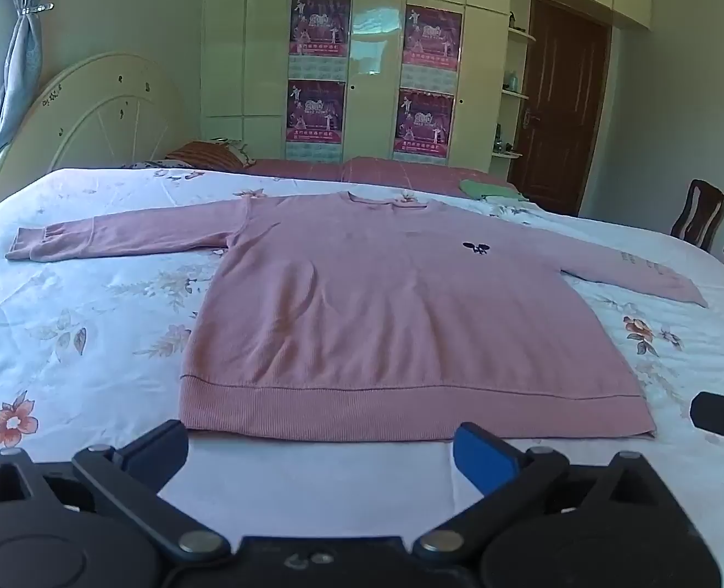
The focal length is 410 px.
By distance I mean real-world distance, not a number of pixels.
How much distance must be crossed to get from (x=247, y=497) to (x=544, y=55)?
141.79 inches

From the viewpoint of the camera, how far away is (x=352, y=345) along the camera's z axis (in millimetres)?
372

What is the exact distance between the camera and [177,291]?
0.415 m

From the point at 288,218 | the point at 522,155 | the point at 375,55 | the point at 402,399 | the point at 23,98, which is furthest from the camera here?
the point at 522,155

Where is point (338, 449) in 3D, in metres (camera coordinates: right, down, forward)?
(-0.015, 0.109, 0.274)

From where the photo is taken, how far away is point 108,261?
459mm

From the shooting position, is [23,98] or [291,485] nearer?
[291,485]

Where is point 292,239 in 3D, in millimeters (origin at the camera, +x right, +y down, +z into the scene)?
(-87, -70, 517)

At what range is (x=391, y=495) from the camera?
24.7cm

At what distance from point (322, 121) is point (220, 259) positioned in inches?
95.79

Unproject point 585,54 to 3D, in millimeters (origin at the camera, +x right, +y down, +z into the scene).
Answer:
(1930, -2059, 2679)

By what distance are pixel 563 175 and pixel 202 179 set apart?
3.333 meters

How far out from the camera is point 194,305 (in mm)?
398

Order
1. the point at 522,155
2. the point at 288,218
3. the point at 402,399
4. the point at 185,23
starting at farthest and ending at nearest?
the point at 522,155 → the point at 185,23 → the point at 288,218 → the point at 402,399

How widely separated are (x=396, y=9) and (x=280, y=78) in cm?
91.7

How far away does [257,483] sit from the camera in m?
0.241

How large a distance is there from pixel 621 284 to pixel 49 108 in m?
1.567

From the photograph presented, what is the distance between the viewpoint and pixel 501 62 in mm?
2447

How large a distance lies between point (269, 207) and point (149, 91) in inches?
63.39

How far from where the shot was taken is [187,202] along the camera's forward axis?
2.226ft

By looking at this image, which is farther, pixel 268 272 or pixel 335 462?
pixel 268 272

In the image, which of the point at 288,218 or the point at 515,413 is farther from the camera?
the point at 288,218

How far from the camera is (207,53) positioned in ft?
7.523
